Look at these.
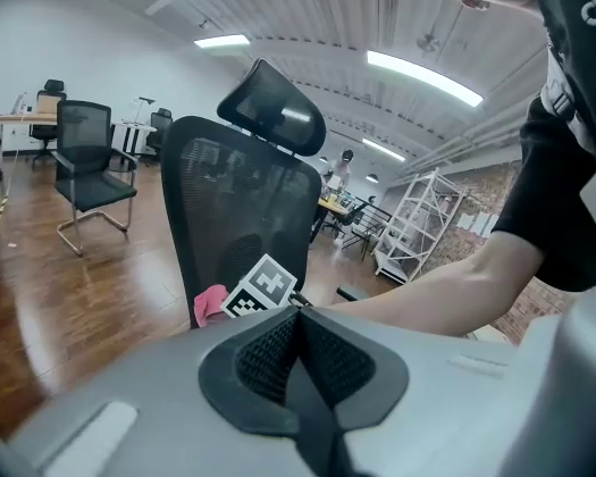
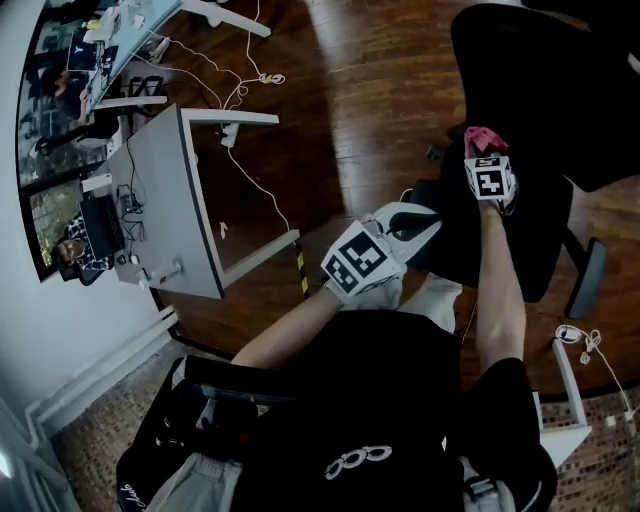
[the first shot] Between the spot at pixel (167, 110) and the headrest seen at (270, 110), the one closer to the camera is the headrest seen at (270, 110).
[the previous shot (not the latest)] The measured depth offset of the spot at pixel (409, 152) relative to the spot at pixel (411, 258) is 1.0 meters.
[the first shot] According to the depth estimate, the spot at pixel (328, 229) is 3.6 meters from the camera.
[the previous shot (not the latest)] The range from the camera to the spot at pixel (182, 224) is 0.3 meters.
